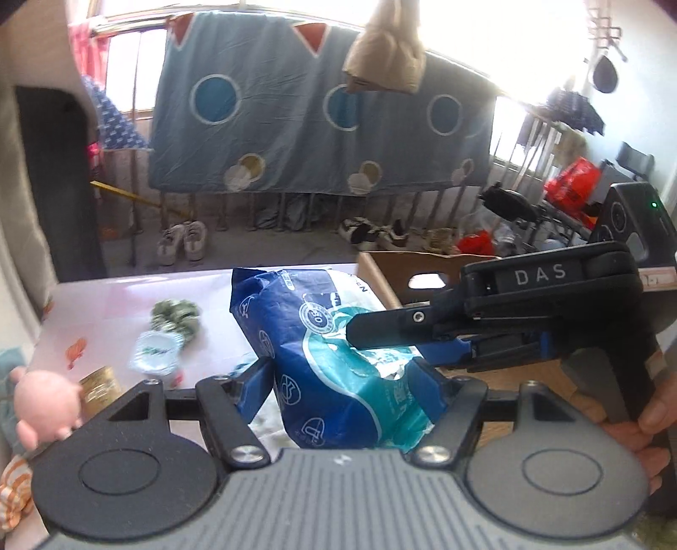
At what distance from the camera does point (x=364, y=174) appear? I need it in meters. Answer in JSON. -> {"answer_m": 1.482}
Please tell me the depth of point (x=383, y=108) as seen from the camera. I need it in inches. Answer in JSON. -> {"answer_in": 50.9}
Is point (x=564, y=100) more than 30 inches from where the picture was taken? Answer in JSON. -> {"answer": true}
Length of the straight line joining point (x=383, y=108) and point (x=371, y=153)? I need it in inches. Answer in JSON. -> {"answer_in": 9.1}
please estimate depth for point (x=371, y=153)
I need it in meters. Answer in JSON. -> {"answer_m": 1.419}
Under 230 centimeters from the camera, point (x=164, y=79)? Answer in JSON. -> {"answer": true}
